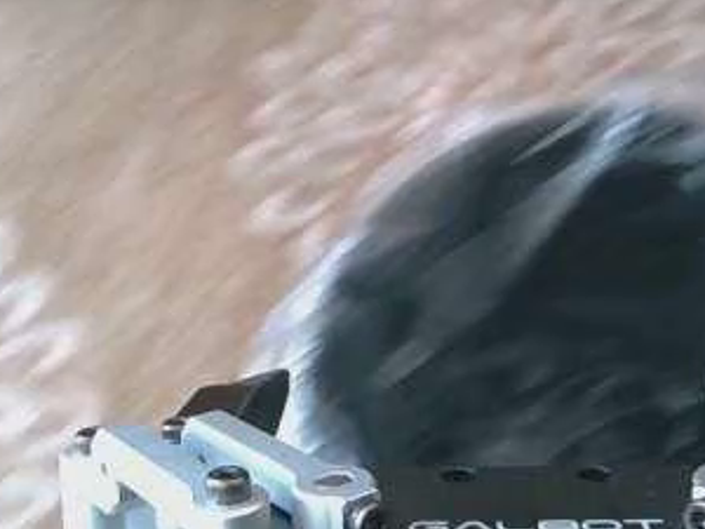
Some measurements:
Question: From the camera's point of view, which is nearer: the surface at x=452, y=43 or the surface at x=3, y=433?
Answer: the surface at x=3, y=433

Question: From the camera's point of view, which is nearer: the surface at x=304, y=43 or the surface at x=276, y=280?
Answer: the surface at x=276, y=280

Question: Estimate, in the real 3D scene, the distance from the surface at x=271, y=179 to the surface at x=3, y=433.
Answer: 232 mm

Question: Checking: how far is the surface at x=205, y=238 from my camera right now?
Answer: 639 mm

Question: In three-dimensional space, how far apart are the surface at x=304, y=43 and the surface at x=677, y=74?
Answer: 297 mm

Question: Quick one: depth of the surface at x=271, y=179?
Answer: 664 mm

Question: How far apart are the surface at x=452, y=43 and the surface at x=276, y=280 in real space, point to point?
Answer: 252 mm

